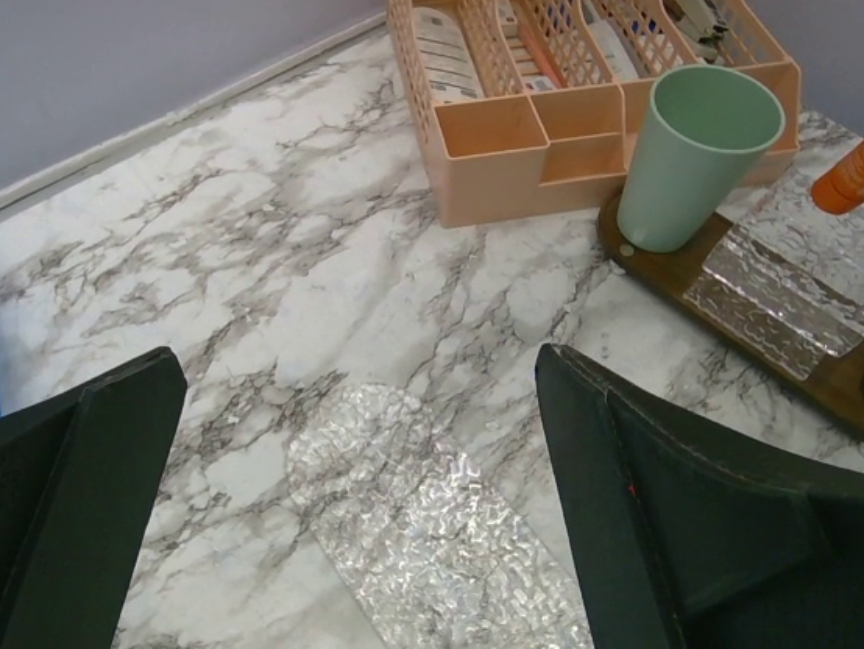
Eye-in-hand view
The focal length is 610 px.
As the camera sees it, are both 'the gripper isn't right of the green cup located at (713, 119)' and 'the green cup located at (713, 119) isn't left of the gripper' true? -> yes
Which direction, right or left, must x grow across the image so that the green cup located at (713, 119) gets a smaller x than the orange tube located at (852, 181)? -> right
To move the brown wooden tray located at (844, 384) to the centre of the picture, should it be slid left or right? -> left
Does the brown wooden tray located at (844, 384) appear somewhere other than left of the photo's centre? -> yes
